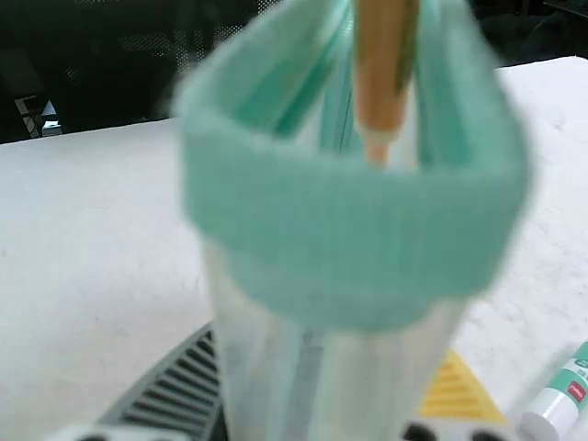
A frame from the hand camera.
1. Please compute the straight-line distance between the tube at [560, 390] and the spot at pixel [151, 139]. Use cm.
39.6 cm
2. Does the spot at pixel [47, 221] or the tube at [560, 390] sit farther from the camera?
The spot at pixel [47, 221]
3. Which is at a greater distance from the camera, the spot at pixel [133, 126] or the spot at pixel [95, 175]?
The spot at pixel [133, 126]
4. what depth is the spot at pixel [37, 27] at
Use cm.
46.9 cm
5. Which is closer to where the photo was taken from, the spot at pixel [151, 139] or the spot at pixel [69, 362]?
The spot at pixel [69, 362]
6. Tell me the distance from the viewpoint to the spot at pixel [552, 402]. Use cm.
22.5 cm
